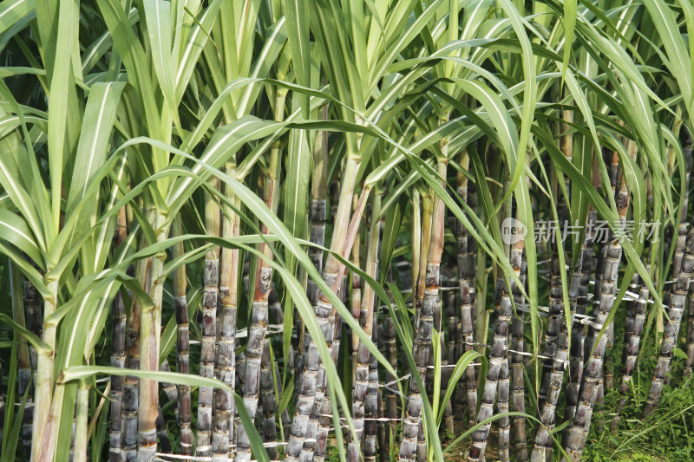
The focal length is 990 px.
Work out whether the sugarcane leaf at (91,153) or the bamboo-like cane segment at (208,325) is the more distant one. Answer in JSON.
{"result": "bamboo-like cane segment"}

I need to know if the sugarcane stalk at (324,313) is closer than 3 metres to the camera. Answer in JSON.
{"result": true}

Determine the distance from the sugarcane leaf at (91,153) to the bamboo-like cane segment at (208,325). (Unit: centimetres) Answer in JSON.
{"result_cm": 61.5}

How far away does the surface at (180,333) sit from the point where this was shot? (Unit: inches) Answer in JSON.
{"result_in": 102.1}

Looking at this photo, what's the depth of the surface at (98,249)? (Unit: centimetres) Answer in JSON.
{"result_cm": 218.3}

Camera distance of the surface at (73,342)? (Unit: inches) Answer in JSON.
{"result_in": 80.3}

